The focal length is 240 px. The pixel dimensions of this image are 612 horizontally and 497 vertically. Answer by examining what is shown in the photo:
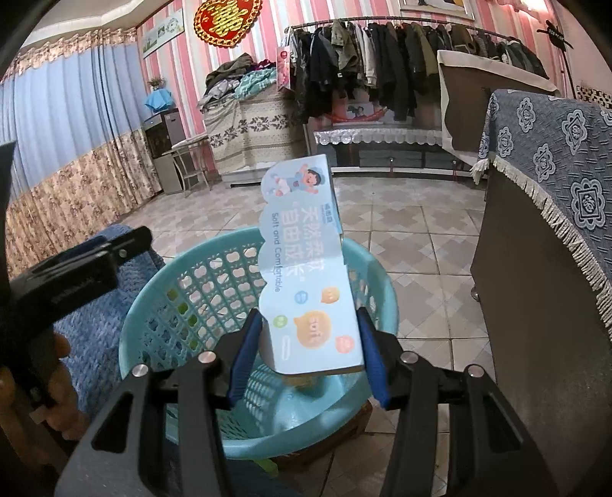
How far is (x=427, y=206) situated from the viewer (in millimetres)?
1311

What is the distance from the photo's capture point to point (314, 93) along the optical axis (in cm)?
148.0

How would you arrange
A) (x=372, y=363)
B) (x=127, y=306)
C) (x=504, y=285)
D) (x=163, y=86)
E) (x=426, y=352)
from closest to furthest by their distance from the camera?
(x=372, y=363), (x=127, y=306), (x=504, y=285), (x=426, y=352), (x=163, y=86)

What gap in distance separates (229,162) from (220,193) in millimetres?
317

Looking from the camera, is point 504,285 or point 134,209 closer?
point 504,285

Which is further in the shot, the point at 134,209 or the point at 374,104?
the point at 134,209

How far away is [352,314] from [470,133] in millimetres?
1702

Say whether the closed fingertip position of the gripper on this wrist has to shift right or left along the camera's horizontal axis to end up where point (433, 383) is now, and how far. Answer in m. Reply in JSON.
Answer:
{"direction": "right", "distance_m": 0.039}

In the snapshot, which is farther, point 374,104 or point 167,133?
point 167,133

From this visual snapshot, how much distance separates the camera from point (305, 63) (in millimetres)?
1268

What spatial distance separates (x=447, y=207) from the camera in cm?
127.6

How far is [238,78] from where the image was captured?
5.074 feet

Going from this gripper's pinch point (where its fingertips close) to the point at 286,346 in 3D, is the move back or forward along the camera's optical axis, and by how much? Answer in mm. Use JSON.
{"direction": "back", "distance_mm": 21}

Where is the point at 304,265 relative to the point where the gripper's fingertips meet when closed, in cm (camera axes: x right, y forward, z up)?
(-0.3, 1.9, 2.8)

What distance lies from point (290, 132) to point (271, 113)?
8.88 inches

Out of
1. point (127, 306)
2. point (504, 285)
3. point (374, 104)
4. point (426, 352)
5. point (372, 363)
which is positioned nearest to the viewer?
point (372, 363)

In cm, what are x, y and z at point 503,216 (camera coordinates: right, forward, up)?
(52.0, 46.3, 9.1)

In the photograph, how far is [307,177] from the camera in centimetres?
16.4

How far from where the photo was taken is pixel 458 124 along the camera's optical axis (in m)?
1.139

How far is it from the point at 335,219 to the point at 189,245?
142.4 centimetres

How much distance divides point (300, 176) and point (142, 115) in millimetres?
3295

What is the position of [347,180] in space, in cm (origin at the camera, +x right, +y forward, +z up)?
(31.5, 181.8, 56.3)

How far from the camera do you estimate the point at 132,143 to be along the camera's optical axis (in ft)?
6.790

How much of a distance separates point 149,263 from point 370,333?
1.481 ft

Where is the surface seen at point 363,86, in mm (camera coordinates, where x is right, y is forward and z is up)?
(484, 1629, 1419)

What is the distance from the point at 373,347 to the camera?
8.7 centimetres

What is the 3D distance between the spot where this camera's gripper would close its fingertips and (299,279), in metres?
0.023
